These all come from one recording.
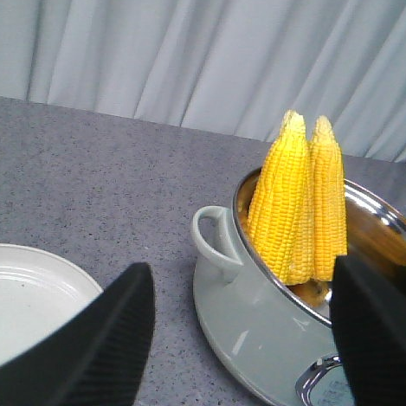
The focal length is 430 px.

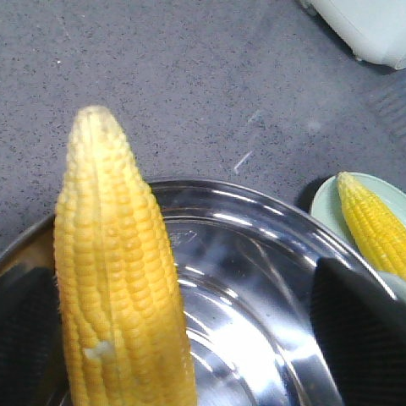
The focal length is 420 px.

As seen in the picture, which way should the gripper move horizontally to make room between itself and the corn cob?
Right
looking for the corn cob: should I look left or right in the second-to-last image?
Right
